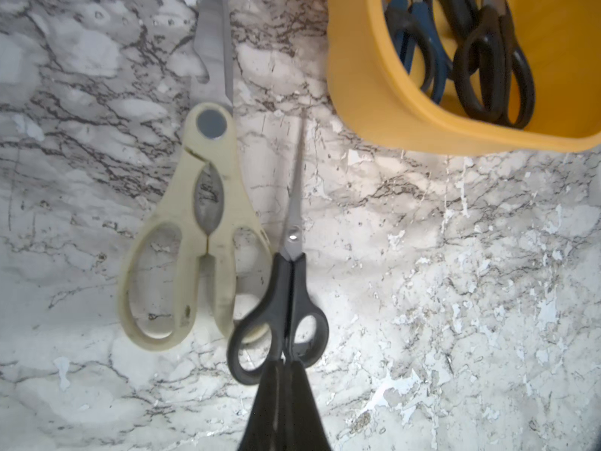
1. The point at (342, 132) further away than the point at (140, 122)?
yes
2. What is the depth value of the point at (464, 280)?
around 205mm
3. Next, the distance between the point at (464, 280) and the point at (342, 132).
around 141mm
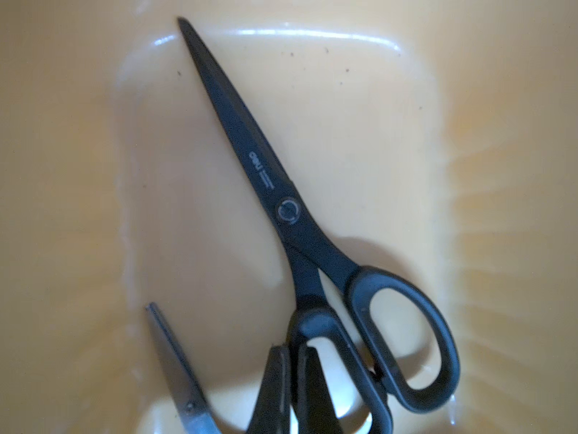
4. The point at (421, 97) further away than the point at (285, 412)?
yes
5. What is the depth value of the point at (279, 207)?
around 104mm
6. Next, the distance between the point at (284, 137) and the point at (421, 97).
around 69mm
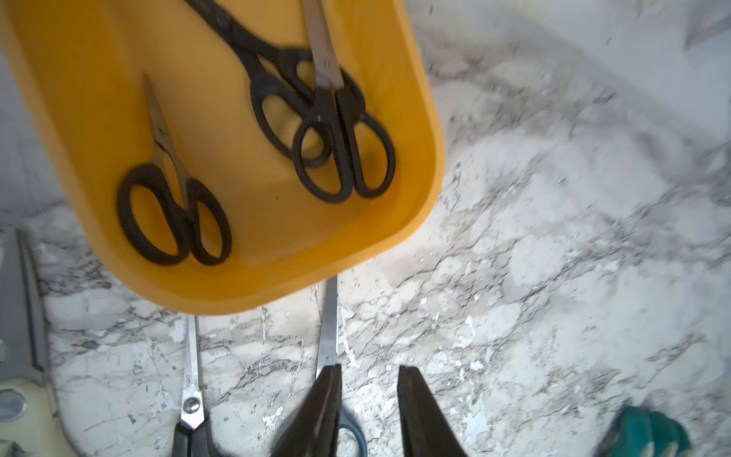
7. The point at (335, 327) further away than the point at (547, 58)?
no
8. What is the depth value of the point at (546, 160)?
around 250mm
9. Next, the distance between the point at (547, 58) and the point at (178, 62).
around 315mm
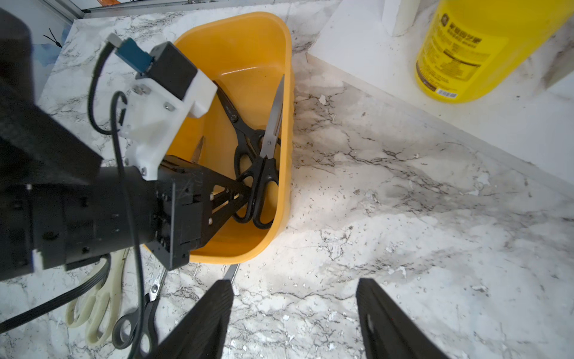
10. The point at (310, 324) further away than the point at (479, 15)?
yes
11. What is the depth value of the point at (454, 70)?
around 157mm
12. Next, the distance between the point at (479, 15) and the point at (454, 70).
around 41mm
